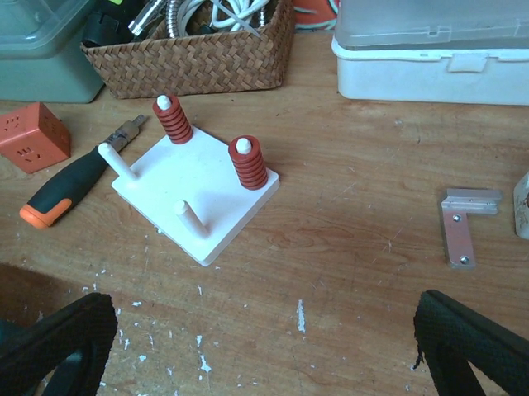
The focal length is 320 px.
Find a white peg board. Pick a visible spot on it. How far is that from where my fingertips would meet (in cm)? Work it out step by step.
Where the fingertips would meet: at (264, 306), depth ≈ 9.6 cm
White peg board: at (194, 192), depth ≈ 34.5 cm
Forward = object depth - fingertip depth = 34.5 - 9.6 = 24.9 cm
Right of the fingertips ≈ -7.3 cm
Down from the fingertips ≈ -3.7 cm
Straight-line distance = √(forward² + right² + down²) = √(24.9² + (-7.3)² + (-3.7)²) = 26.2 cm
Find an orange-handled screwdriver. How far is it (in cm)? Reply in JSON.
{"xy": [70, 186], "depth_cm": 36.4}
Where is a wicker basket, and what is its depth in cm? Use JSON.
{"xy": [194, 58], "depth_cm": 39.4}
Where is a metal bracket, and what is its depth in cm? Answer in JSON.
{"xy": [462, 227], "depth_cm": 28.3}
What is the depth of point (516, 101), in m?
0.35
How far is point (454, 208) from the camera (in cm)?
29.4
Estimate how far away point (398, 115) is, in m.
0.38
